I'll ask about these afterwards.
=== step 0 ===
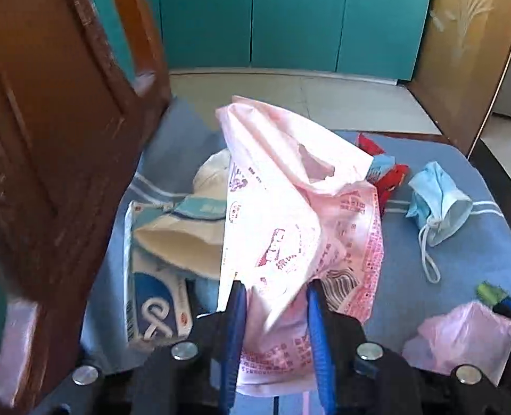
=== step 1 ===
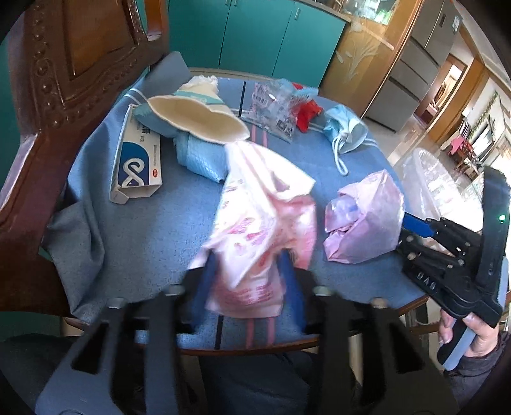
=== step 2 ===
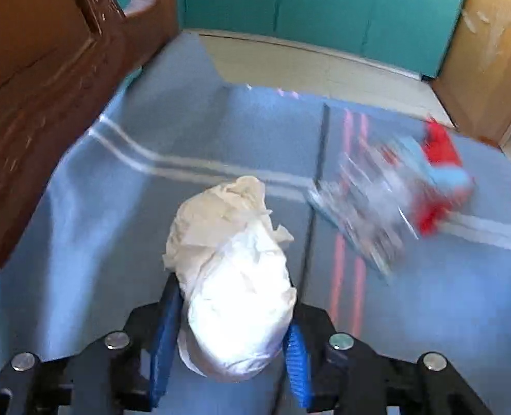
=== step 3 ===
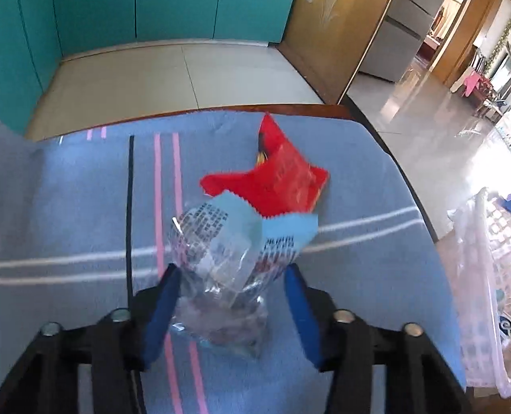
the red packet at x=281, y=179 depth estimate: 14 centimeters.
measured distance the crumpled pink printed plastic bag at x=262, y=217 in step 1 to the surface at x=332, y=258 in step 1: 8 centimeters.
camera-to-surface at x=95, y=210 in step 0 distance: 21 centimeters.
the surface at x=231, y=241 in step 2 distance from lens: 10 centimeters.
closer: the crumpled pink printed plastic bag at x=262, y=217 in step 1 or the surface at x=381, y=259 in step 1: The crumpled pink printed plastic bag at x=262, y=217 in step 1.
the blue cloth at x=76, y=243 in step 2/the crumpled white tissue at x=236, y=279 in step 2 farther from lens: The blue cloth.
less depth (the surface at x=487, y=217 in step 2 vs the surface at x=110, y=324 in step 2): The surface at x=110, y=324 in step 2.
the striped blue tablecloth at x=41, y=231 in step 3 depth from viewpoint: 12 centimeters.
